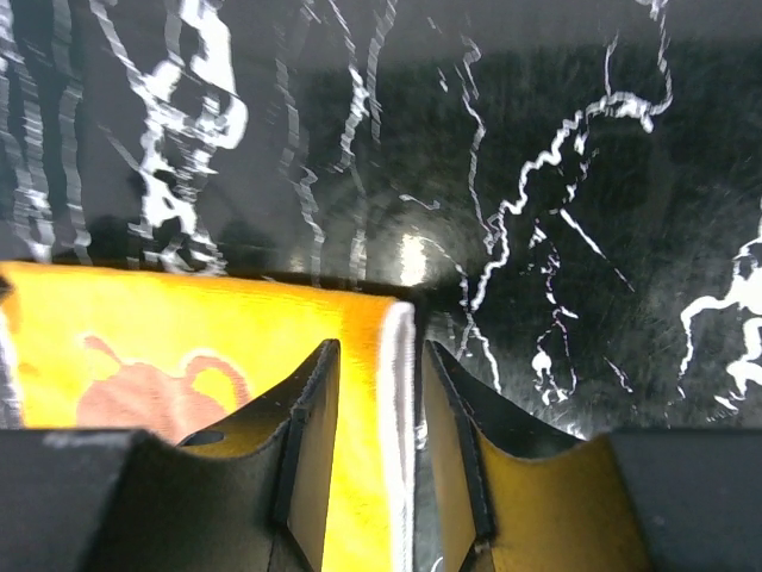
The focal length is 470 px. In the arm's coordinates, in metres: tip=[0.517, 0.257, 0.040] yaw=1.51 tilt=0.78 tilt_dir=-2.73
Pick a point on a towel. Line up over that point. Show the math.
Towel: pixel (107, 348)
Where the gripper would land: (393, 343)
Gap right in the image ≈ -0.157 m
Gap up in the image ≈ -0.023 m
Image right, in the arm's axes = (cos(yaw), sin(yaw)) = (cos(1.51), sin(1.51)) = (0.061, 0.998)
Image up, in the arm's axes = (-sin(yaw), cos(yaw)) = (-0.998, 0.061)
Move = gap right × image right + gap up × image up = -0.157 × (0.061, 0.998) + (-0.023) × (-0.998, 0.061) = (0.013, -0.158) m
New position = tip + move = (0.517, 0.257) + (0.013, -0.158) = (0.530, 0.099) m
Distance to move = √(0.013² + (-0.158)²) = 0.159 m
Lined up before the move (within 0.02 m)? 0.159 ≥ 0.02, so no
